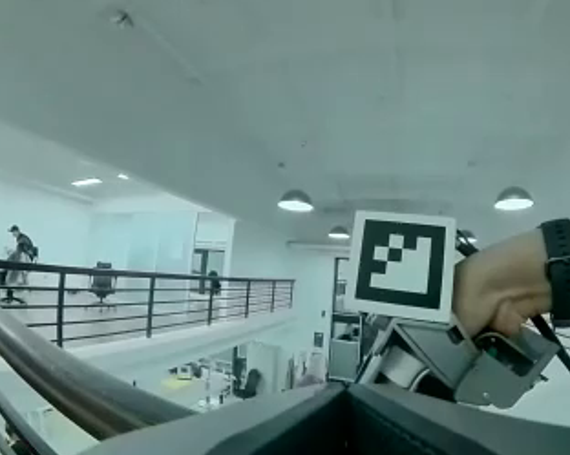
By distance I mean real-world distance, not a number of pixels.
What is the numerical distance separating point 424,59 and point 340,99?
126.9 centimetres

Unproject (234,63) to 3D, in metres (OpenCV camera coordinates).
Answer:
(-0.680, -2.047, 3.264)

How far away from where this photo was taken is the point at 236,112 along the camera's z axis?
4.220 metres

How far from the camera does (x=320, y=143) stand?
15.436 feet

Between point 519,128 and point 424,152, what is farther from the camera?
point 424,152

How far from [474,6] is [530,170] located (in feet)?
11.261

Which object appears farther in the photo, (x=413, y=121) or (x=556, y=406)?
(x=413, y=121)

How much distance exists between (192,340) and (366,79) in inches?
173.85

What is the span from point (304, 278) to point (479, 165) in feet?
18.590

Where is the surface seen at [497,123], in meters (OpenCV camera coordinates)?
(2.934, -1.568, 3.092)

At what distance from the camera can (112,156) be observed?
306.0 cm

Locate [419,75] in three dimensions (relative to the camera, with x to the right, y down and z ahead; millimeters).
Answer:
(1540, -1880, 2873)

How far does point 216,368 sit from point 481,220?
951.9 centimetres

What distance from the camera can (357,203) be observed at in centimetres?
695.6

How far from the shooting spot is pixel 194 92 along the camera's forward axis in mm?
3777

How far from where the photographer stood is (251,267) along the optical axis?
21.005 ft

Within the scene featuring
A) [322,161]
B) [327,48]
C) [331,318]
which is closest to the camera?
[327,48]

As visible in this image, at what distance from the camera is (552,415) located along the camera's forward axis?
977 mm

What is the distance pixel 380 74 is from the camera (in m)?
3.029

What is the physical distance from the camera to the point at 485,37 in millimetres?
2076

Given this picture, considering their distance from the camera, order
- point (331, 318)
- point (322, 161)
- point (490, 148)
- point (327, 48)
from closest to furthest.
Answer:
point (327, 48), point (490, 148), point (322, 161), point (331, 318)

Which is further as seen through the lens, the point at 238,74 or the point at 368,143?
the point at 368,143

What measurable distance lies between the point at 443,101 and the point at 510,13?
147.3 cm
